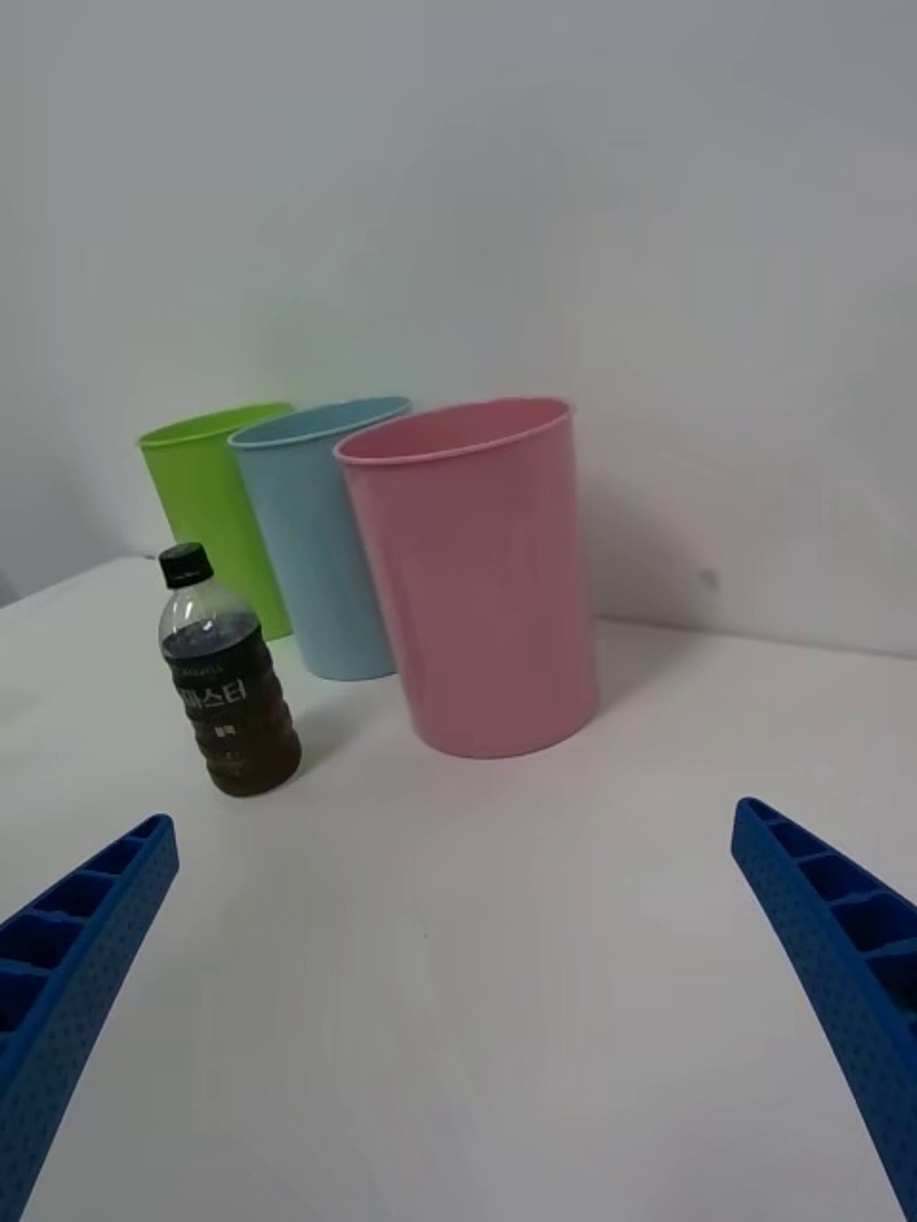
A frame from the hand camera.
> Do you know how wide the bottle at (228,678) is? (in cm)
I'd estimate 6.6 cm.
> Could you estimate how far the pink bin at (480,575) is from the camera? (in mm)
It's 477 mm away.
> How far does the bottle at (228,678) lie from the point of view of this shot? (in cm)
The bottle at (228,678) sits about 50.3 cm away.
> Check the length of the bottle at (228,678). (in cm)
I'd put the bottle at (228,678) at 18.6 cm.
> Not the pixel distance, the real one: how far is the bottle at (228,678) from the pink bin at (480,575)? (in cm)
It's about 18.2 cm.
